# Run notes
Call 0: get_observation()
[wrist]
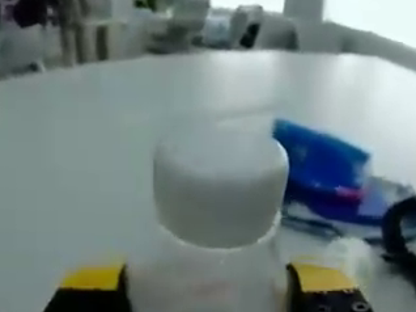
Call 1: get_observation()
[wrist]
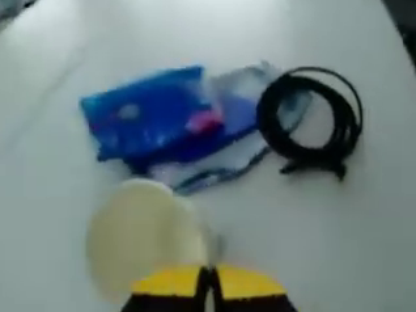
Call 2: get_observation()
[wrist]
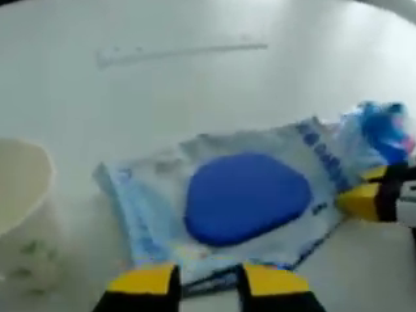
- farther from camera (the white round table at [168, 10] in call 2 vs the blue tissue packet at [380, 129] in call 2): The white round table.
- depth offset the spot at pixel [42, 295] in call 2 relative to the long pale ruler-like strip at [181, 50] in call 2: -263 millimetres.
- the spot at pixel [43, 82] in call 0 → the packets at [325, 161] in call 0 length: 760 millimetres.
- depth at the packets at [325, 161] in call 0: 315 millimetres.
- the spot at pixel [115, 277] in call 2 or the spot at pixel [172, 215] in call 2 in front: The spot at pixel [115, 277] in call 2.
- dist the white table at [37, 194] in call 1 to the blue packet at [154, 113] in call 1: 174 millimetres.
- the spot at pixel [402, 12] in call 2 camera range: 1680 millimetres.
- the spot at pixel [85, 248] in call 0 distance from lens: 239 millimetres.
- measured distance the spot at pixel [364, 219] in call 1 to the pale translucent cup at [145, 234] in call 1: 194 millimetres.
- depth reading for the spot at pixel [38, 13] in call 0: 1843 millimetres.
